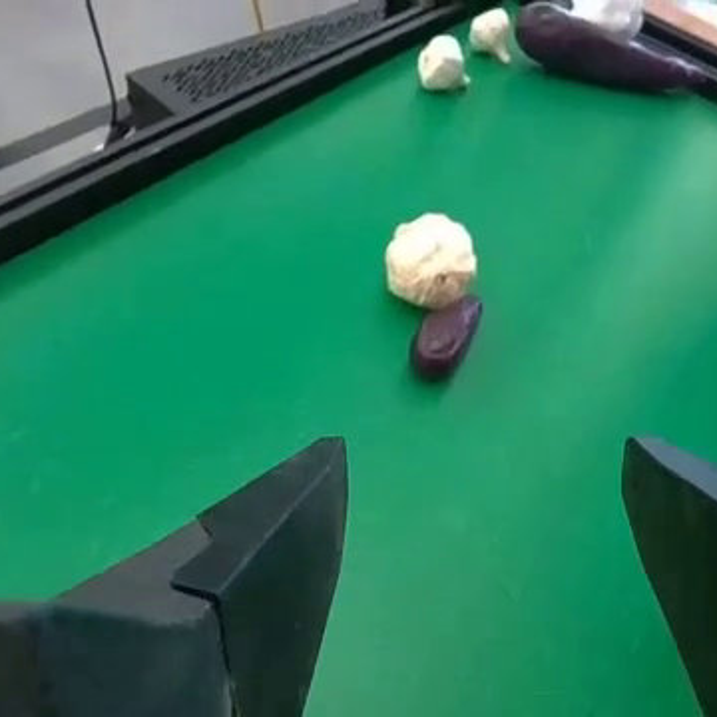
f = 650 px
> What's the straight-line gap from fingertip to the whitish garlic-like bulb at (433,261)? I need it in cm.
21.2
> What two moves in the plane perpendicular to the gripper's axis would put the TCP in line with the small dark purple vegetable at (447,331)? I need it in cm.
0.2 to the left, then 3.3 down
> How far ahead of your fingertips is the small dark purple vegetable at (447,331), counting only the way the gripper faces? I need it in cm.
19.3
